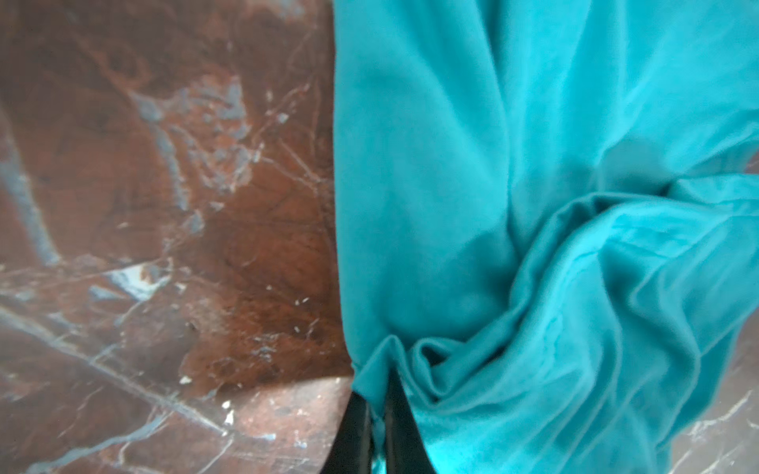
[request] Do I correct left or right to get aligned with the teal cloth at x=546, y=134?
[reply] right
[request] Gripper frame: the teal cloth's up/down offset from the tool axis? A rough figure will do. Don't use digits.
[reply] up seventy-seven millimetres
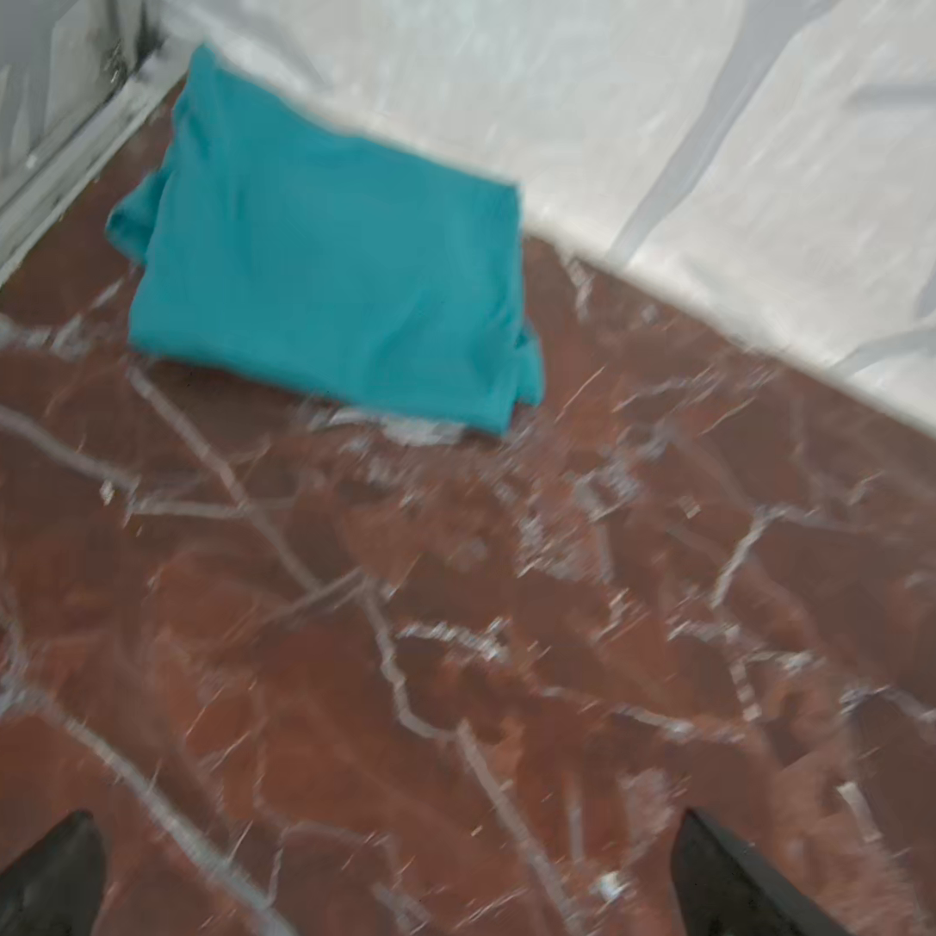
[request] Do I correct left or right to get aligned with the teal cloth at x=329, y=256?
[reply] left
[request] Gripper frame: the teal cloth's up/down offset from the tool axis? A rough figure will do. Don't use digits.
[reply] up sixty-three millimetres
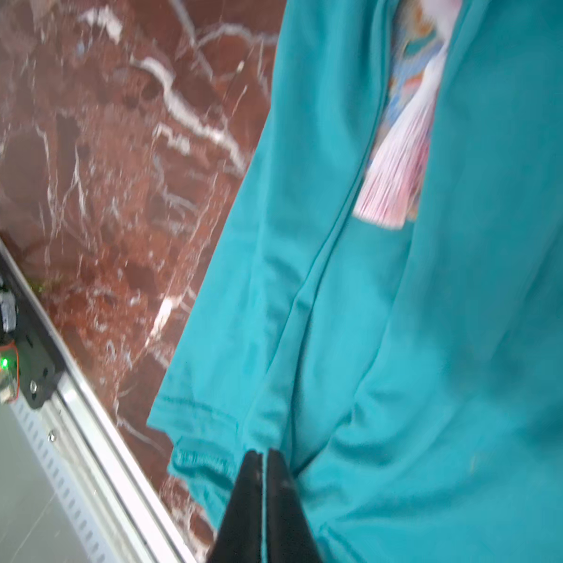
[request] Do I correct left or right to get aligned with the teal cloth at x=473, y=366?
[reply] right
